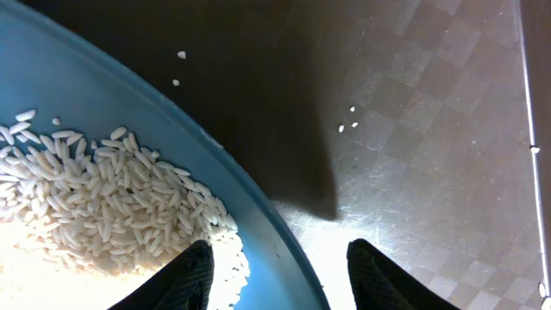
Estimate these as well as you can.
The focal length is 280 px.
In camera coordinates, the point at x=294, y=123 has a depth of 0.098 metres.
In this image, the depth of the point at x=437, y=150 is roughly 0.104 metres.
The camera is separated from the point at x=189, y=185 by 0.097 metres.
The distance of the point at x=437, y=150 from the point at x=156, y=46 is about 0.105 metres.
